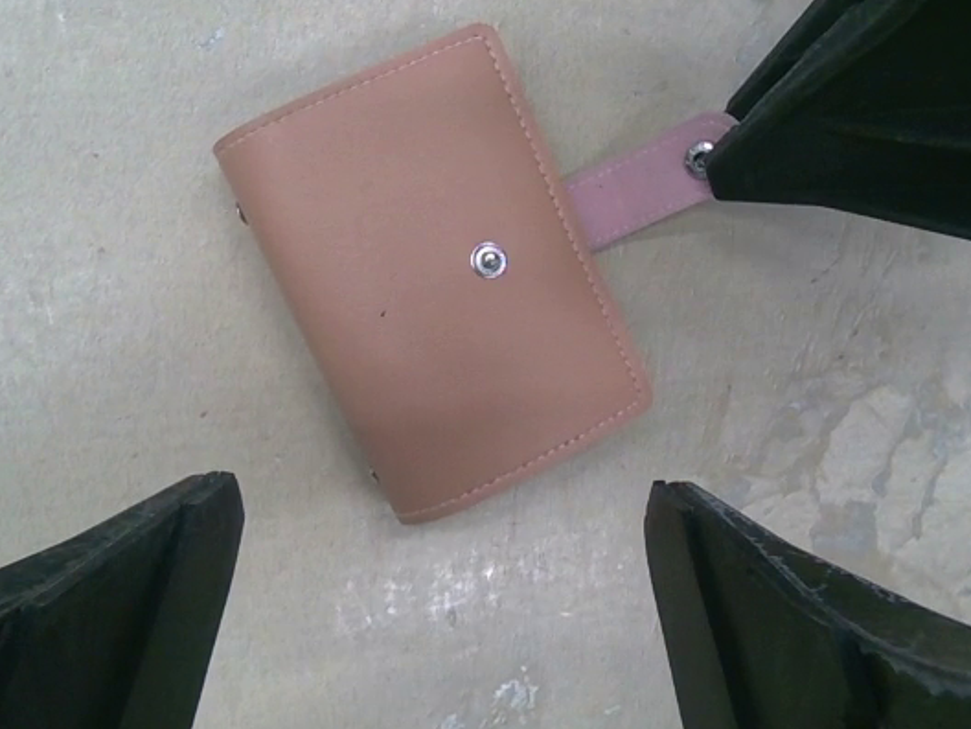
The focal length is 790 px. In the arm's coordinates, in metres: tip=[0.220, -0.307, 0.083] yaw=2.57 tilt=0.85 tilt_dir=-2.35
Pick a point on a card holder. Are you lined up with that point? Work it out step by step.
Card holder: at (392, 175)
Going straight down, the gripper lands at: (405, 464)
Gap right in the picture ≈ -0.004 m
Gap up in the picture ≈ 0.069 m
Picture right, in the arm's axes = (cos(yaw), sin(yaw)) = (cos(2.57), sin(2.57)) = (-0.841, 0.541)
Picture up, in the arm's axes = (-sin(yaw), cos(yaw)) = (-0.541, -0.841)
Move = gap right · picture right + gap up · picture up = -0.004 · (-0.841, 0.541) + 0.069 · (-0.541, -0.841) = (-0.034, -0.060) m
Goal = tip + move = (0.220, -0.307) + (-0.034, -0.060) = (0.186, -0.367) m
Length of the move = √((-0.034)² + (-0.060)²) = 0.069 m
Lined up (within 0.02 m)? 0.069 ≥ 0.02, so no
